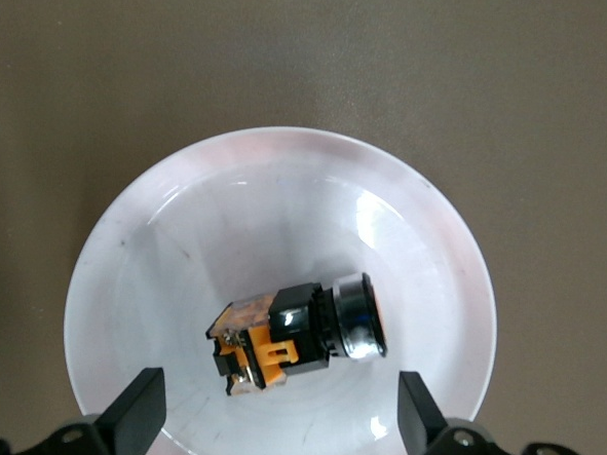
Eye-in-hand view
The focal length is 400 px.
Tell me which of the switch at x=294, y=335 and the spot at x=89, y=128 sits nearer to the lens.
The switch at x=294, y=335.

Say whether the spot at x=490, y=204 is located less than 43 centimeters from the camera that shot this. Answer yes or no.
Yes.

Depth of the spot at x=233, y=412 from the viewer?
19.0 centimeters.

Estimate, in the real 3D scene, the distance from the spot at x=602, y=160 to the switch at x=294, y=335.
16.2 centimeters.

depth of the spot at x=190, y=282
18.1 centimeters.

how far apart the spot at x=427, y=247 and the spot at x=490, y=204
3.6 centimeters.

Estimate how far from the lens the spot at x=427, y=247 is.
17.9 centimeters.

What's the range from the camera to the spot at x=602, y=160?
18.1 centimeters.

